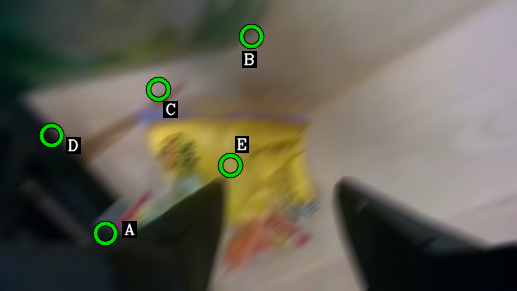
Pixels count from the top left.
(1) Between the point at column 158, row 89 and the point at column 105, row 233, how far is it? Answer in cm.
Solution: About 9.5 cm
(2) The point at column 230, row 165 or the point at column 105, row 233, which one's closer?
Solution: The point at column 230, row 165
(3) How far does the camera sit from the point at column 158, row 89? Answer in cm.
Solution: About 13.3 cm
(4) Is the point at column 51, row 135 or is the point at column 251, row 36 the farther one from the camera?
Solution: The point at column 51, row 135
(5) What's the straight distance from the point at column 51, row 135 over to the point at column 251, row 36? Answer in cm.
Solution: About 12.8 cm
